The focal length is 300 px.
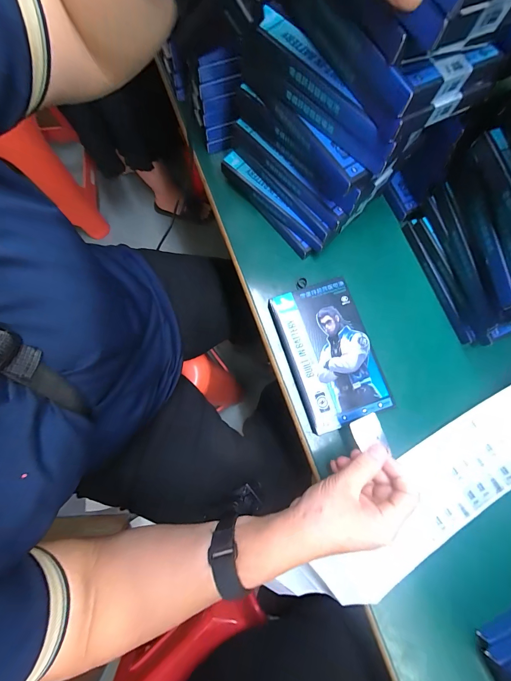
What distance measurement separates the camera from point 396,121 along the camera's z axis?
21.8 cm

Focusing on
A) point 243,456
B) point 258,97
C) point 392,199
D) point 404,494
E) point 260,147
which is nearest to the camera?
point 404,494

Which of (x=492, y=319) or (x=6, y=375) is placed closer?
(x=6, y=375)

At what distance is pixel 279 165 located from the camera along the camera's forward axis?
0.328 meters

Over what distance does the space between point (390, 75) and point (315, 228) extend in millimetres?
149

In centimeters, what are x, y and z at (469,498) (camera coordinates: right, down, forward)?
(23.4, 17.3, 32.2)

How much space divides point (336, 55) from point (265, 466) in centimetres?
47.5

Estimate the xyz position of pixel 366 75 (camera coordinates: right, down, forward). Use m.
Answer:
(0.083, -0.196, 0.221)

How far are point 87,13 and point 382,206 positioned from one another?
33.4 centimetres

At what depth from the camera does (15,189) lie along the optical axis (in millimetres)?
208

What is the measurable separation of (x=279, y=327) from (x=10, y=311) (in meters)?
0.245

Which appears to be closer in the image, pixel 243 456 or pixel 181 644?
pixel 243 456

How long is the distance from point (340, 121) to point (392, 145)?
0.051m

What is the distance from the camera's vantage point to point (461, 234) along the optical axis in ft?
1.039

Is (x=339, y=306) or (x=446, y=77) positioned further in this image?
(x=339, y=306)

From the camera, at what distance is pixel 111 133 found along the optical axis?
84.0 centimetres

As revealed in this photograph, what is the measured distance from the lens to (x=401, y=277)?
39.4 centimetres

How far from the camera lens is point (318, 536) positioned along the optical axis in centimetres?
25.0

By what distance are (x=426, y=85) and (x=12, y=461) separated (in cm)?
37.3

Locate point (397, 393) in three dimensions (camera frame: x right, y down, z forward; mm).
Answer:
(171, 64, 356)

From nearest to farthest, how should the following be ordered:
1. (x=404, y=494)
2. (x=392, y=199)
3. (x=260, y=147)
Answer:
(x=404, y=494)
(x=260, y=147)
(x=392, y=199)

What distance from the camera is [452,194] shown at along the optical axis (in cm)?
32.4

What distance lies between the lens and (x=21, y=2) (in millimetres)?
193
